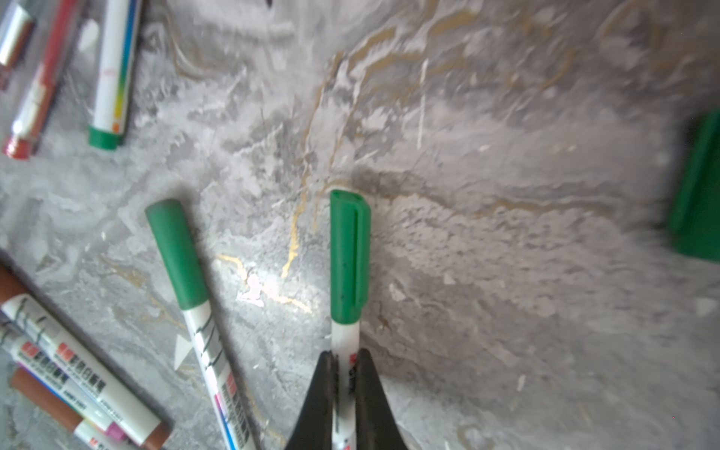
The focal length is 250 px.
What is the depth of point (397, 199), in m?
0.090
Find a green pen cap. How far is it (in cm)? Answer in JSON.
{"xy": [343, 294], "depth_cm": 8.2}
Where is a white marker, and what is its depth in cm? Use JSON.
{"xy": [121, 21], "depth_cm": 9.2}
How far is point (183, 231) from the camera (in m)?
0.101
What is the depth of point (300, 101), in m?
0.091
